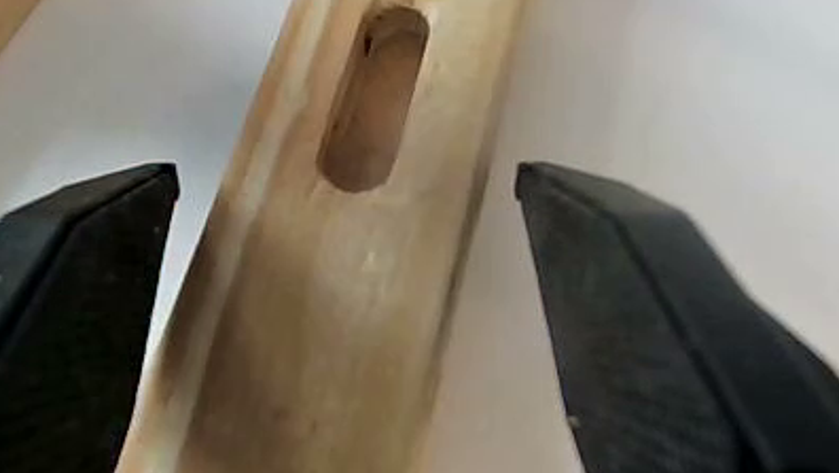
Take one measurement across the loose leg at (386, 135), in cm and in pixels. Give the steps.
Actual size ~ 3.7 cm
Edge pixels: (257, 101), (486, 162)
Size in pixels = sqrt((486 - 257)**2 + (162 - 101)**2) = 237 px
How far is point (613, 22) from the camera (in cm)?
13.9
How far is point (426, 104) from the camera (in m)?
0.104
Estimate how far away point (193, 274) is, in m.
0.094
